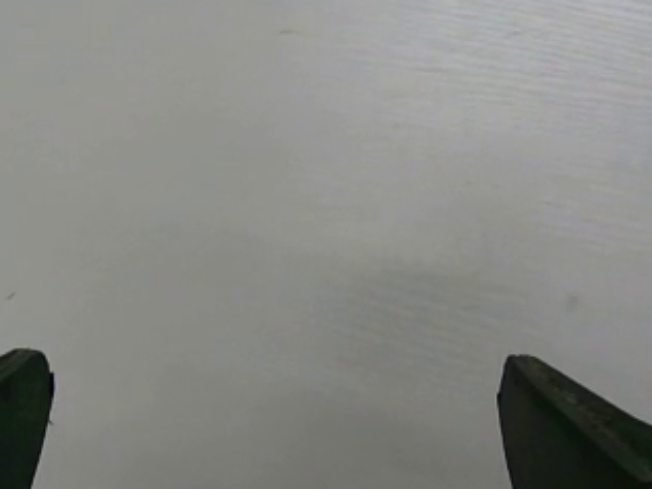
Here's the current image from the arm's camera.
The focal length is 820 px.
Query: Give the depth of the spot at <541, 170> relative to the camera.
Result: 0.345 m
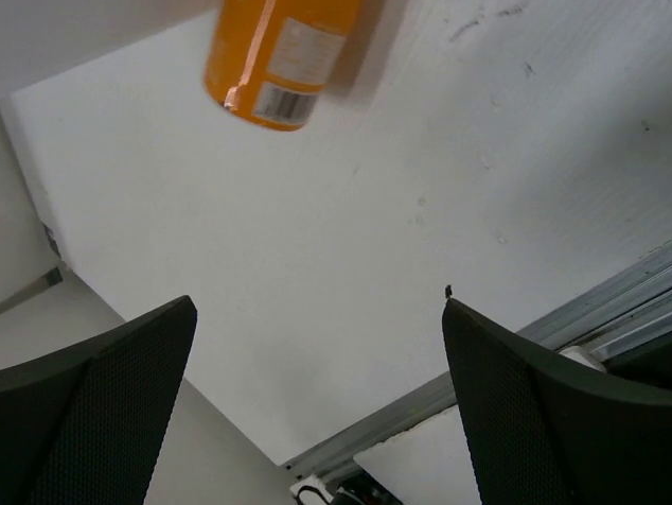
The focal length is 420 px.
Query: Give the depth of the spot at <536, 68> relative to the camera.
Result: 0.187 m
